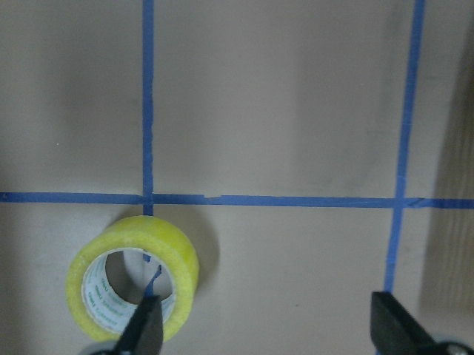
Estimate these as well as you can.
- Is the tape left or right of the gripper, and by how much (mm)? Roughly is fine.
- 139 millimetres left
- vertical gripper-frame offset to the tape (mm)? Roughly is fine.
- 80 millimetres down
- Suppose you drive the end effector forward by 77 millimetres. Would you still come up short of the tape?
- Yes
